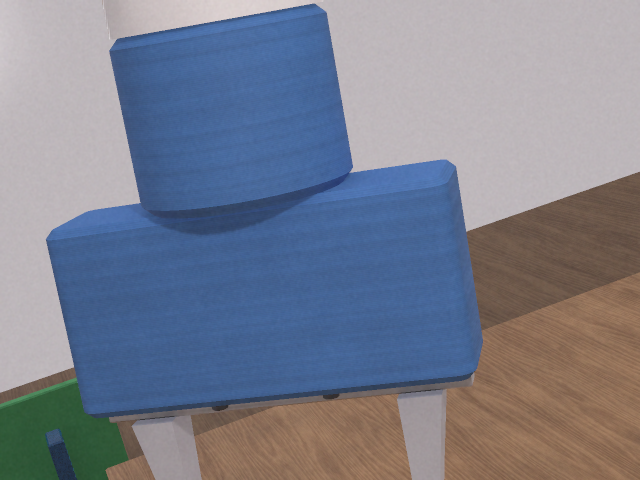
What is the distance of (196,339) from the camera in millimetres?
354

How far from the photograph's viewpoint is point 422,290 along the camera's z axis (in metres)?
0.337

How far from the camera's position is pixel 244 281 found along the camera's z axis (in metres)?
0.347

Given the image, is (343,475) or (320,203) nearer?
(320,203)

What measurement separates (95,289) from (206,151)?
60mm

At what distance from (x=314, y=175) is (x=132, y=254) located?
5.9 centimetres

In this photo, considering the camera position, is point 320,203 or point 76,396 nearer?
point 320,203

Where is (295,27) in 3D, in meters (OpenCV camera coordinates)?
(-0.007, -0.057, 0.329)

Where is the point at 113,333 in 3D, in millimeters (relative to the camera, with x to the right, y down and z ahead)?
(-61, 27, 359)

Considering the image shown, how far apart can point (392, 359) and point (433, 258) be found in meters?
0.032

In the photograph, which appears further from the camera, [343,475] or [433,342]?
[343,475]

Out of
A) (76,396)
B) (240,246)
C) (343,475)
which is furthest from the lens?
(76,396)

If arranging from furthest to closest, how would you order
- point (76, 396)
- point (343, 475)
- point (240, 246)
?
point (76, 396) → point (343, 475) → point (240, 246)

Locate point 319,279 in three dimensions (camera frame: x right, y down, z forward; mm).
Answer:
(0, 11, 342)

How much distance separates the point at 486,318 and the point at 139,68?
3.576m

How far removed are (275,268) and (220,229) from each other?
0.019 meters

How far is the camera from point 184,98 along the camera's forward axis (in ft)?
1.064

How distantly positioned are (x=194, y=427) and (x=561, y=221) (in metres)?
1.805

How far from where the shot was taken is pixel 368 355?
0.345 metres

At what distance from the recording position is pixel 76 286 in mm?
358

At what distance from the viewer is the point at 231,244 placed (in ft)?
1.133

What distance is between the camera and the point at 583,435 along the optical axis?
86.9 cm

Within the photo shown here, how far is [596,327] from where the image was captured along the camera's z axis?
1.065 m
